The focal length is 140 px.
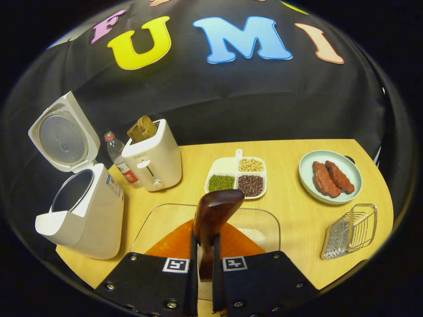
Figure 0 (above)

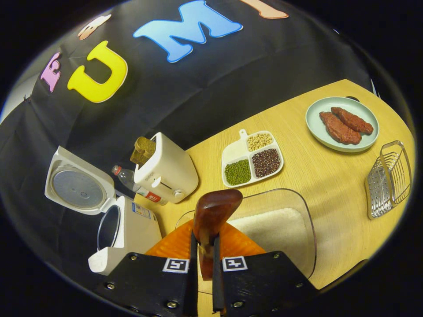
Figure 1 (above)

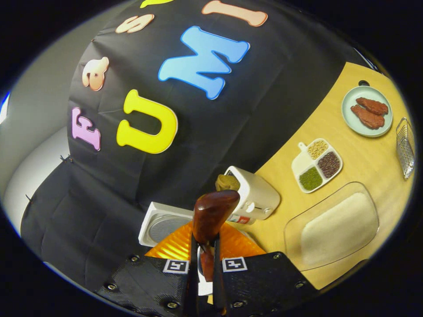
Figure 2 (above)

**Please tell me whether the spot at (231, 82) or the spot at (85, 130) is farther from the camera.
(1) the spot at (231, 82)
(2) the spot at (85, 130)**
(2) the spot at (85, 130)

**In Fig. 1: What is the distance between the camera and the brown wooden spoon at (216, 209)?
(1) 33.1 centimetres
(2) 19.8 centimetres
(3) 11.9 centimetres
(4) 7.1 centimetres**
(4) 7.1 centimetres

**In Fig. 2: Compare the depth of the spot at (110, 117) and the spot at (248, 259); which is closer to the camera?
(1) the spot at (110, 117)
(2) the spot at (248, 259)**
(2) the spot at (248, 259)

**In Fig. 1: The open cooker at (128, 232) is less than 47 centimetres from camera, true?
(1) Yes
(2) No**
(1) Yes

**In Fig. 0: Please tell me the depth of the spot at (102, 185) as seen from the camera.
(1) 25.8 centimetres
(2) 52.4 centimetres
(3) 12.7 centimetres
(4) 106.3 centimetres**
(1) 25.8 centimetres

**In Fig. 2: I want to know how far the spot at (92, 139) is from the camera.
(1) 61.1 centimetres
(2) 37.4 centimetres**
(1) 61.1 centimetres

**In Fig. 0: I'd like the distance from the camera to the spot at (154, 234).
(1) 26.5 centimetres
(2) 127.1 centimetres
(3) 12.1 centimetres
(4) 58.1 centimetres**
(1) 26.5 centimetres

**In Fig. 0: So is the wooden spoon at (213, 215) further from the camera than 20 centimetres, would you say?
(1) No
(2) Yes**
(1) No

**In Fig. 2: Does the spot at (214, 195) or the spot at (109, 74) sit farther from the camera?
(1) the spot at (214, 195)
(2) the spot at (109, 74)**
(2) the spot at (109, 74)

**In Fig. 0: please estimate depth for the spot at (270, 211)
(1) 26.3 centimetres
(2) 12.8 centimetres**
(1) 26.3 centimetres

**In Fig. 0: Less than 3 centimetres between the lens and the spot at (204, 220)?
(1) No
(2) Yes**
(1) No

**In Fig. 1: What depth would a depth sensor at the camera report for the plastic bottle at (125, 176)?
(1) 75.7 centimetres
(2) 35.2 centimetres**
(2) 35.2 centimetres

